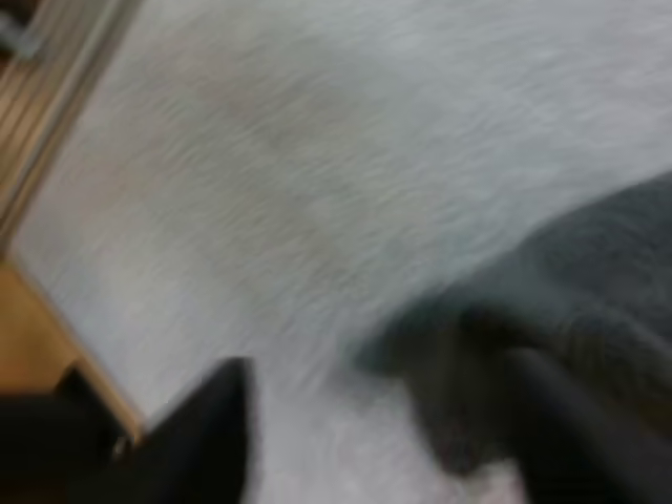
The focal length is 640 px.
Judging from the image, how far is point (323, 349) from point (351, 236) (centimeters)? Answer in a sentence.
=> The real-world distance between point (323, 349) and point (351, 236) is approximately 5.9 centimeters.
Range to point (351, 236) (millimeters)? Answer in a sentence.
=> The distance between the lens and point (351, 236) is 328 millimeters.
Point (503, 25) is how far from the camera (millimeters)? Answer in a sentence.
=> The distance between the lens and point (503, 25) is 309 millimeters.
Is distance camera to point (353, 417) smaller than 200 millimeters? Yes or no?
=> no
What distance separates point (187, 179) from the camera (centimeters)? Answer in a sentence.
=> Seen from the camera, point (187, 179) lies at a depth of 39.3 centimeters.
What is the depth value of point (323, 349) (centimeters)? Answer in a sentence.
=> From the viewpoint of this photo, point (323, 349) is 32.4 centimeters away.
